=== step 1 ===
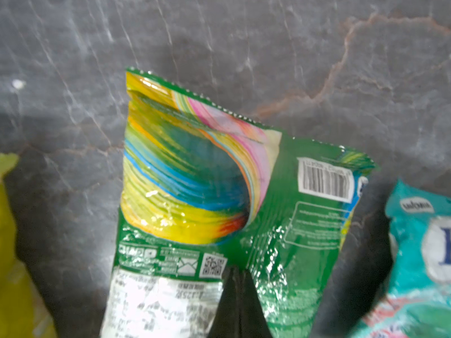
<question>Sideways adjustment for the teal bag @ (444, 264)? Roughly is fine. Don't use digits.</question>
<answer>Right: five inches.</answer>
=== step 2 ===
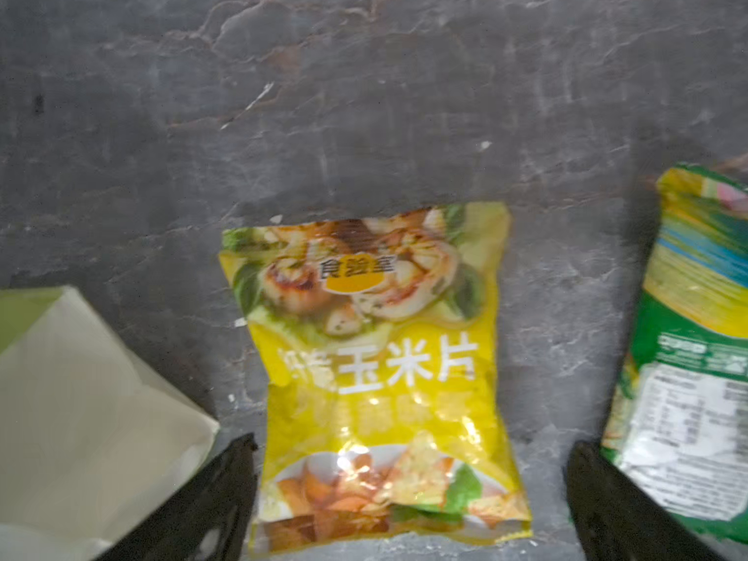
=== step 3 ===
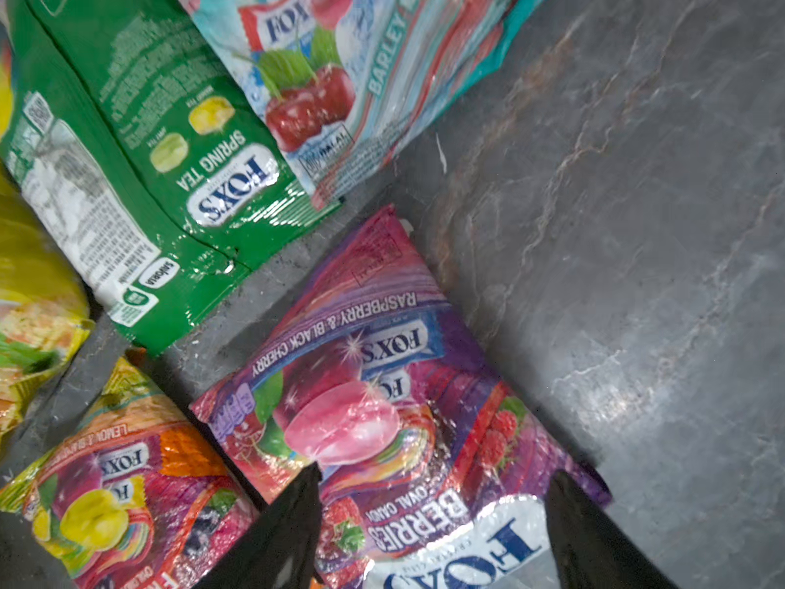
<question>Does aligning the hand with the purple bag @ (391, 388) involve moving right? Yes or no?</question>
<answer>No.</answer>
